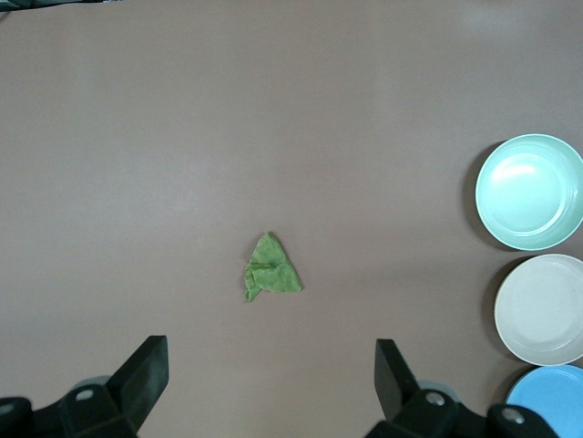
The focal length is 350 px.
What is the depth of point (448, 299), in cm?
62.8
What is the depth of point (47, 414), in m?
0.104
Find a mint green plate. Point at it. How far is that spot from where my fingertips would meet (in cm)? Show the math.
Where the fingertips would meet: at (272, 356), depth ≈ 16.4 cm
Mint green plate: at (529, 196), depth ≈ 61.2 cm
Ahead = object depth − fingertip depth = 61.2 − 16.4 = 44.8 cm
Right of the fingertips ≈ 42.2 cm
Down from the fingertips ≈ -10.8 cm
Straight-line distance = √(ahead² + right² + down²) = √(44.8² + 42.2² + (-10.8)²) = 62.5 cm
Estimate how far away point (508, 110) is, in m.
0.613
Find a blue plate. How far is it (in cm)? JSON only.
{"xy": [551, 390], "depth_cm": 63.1}
